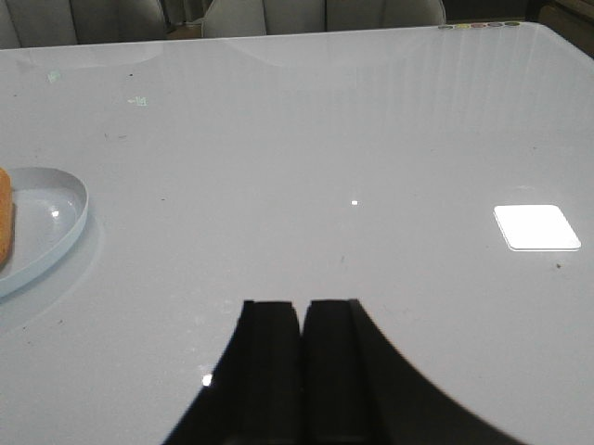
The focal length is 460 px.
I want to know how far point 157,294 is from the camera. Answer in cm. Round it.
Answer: 33 centimeters
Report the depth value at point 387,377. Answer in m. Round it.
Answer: 0.08 meters
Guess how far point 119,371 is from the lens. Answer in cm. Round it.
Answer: 28 centimeters
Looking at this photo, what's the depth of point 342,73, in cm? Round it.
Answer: 67 centimeters
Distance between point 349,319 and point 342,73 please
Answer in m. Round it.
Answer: 0.61 meters
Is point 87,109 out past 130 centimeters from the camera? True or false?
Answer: false
